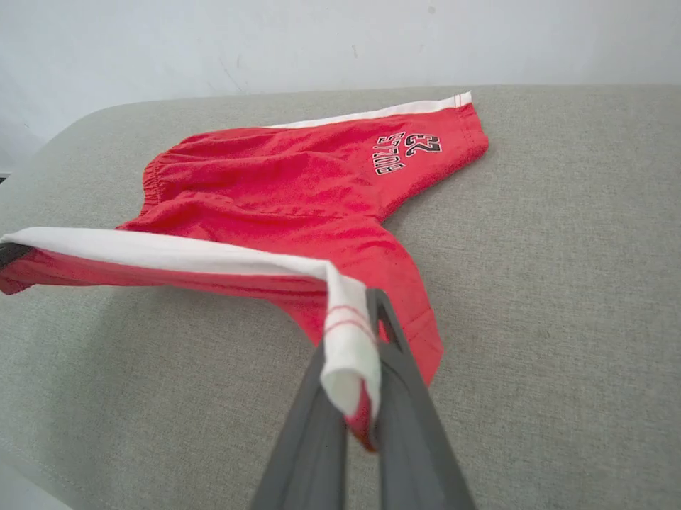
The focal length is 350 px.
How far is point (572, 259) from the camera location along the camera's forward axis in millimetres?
230

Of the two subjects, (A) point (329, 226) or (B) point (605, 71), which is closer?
(A) point (329, 226)

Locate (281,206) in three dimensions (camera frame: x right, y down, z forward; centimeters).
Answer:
(-5.0, -4.2, 31.1)

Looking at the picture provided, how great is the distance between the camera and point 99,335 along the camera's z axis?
0.292m

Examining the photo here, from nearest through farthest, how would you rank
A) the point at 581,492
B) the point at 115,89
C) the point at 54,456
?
the point at 581,492
the point at 54,456
the point at 115,89

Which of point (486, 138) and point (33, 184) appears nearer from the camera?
point (486, 138)

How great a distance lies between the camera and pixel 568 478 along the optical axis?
0.156m

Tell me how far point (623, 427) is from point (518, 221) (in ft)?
0.501

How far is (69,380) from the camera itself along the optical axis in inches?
10.71

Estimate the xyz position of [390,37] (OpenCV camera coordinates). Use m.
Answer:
(0.075, -0.322, 0.534)

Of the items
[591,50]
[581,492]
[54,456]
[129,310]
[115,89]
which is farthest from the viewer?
[115,89]

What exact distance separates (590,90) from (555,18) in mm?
135

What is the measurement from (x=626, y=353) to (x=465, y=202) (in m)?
0.156

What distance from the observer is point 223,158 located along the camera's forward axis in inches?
14.35

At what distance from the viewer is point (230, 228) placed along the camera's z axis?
1.008ft

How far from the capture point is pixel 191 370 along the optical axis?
246 millimetres

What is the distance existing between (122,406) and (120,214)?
0.222m

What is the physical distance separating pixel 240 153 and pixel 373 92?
19.8 centimetres

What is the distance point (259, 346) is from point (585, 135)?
1.132 ft

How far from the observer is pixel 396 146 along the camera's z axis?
338mm

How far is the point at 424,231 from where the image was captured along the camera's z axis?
0.898 ft

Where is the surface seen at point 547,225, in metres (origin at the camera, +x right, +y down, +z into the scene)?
(0.156, -0.023, 0.252)

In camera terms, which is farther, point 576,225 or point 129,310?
point 129,310
